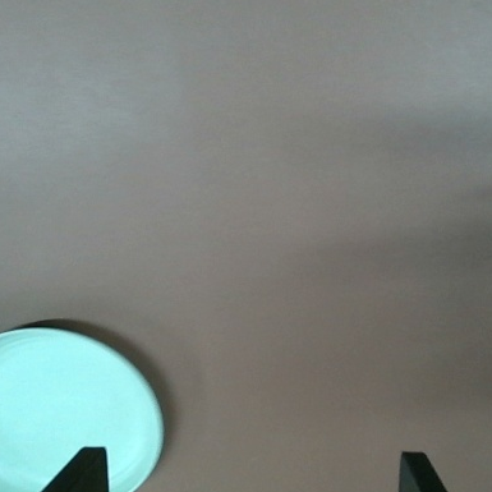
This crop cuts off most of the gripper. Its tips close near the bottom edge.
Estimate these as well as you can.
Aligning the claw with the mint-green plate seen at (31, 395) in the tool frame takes 22.8 cm to the left and 6.0 cm down.
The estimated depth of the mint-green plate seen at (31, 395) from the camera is 45.8 cm.
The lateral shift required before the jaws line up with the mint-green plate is 22.8 cm to the left.
